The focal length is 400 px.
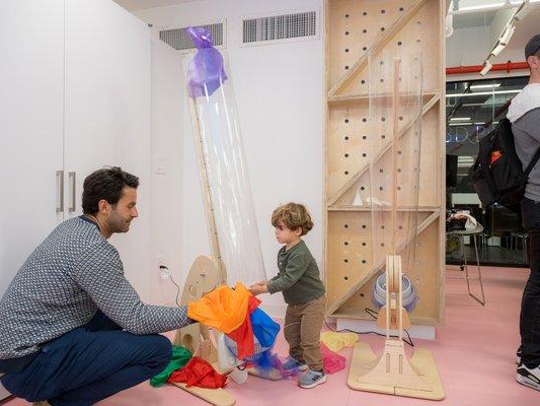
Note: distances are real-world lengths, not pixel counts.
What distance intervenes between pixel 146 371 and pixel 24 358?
0.41m

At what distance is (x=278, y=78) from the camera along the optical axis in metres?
3.02

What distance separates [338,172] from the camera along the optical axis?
109 inches

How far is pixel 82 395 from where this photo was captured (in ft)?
4.71

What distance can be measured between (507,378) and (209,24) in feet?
10.1

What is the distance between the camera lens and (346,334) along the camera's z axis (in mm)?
2572

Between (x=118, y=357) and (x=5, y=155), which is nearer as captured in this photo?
(x=118, y=357)

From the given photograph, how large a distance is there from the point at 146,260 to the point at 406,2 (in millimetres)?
2404

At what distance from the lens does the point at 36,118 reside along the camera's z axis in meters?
1.84

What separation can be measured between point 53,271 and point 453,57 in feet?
16.2

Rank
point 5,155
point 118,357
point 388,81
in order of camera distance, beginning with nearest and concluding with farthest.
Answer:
point 118,357 → point 5,155 → point 388,81

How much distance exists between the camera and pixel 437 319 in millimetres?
2516

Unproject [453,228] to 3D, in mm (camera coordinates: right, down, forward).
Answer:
(1676, 236, 3706)

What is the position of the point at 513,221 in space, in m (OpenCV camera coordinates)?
(2.72, 0.21, 4.55)

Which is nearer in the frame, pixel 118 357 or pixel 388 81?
pixel 118 357

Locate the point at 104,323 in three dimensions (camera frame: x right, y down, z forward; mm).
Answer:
(-692, 503, 1692)

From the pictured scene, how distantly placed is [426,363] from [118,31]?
256cm

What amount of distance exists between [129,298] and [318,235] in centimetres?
173

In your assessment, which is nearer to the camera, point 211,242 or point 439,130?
point 211,242

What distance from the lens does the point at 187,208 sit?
325 cm

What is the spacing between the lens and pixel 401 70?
6.54ft

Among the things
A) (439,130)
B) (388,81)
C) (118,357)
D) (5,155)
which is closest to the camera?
(118,357)

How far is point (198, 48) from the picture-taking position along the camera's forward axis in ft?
6.63
